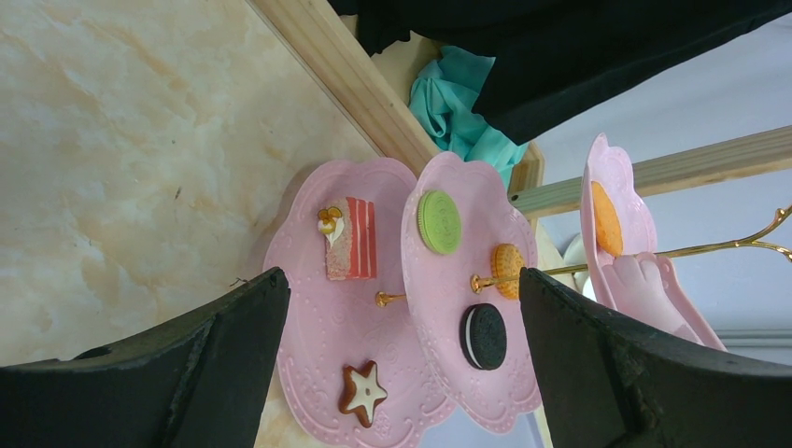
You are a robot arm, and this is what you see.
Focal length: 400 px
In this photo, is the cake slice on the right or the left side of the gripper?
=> left
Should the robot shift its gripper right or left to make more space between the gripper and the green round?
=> left
